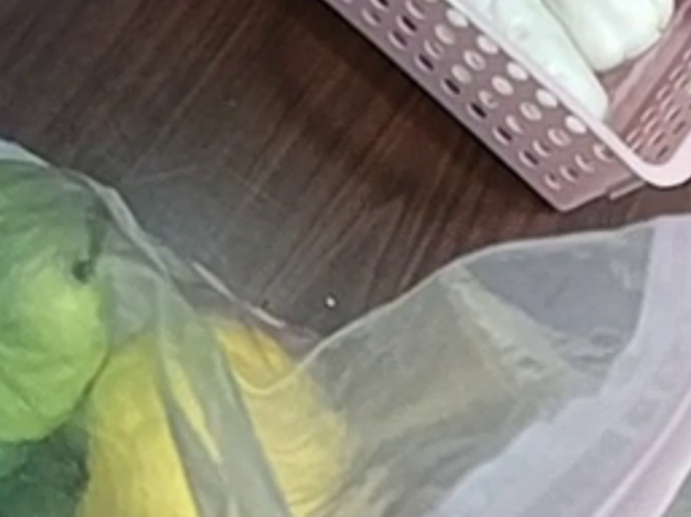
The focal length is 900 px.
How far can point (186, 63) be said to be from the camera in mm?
372

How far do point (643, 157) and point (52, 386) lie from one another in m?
0.271

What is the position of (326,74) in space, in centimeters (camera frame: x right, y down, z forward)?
(-0.8, -7.9, 38.5)

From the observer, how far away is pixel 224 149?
1.210ft

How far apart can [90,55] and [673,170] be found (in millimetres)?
239

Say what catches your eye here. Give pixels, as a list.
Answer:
- lemon [159, 448]
- pale zipper [643, 434]

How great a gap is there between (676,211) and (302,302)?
0.612ft

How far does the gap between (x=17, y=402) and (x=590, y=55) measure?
0.302 metres

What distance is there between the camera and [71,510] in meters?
0.158

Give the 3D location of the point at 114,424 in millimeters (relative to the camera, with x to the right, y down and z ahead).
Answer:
(-40, 29, 153)

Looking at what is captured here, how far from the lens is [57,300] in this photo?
14.3cm

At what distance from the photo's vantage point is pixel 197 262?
35.7cm

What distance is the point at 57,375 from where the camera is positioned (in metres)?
0.147

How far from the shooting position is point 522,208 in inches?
15.51

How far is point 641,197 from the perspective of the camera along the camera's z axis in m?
0.410
